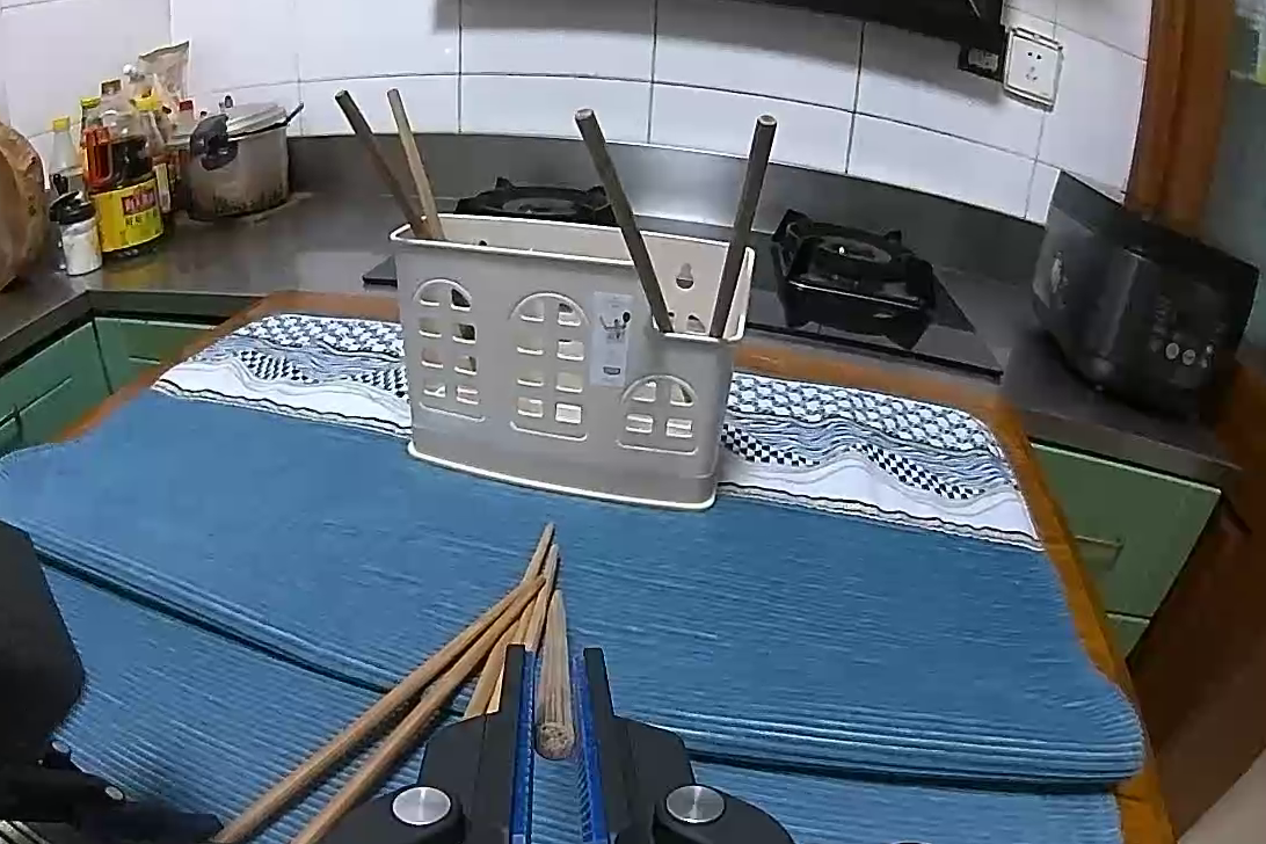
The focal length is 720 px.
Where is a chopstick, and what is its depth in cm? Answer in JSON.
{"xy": [639, 263], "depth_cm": 31.1}
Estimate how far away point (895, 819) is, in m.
0.25
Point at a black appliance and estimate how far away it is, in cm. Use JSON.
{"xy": [1141, 305], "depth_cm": 56.5}
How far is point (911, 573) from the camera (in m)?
0.36
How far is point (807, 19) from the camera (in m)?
0.87
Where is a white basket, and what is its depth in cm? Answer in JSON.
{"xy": [530, 388], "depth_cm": 38.9}
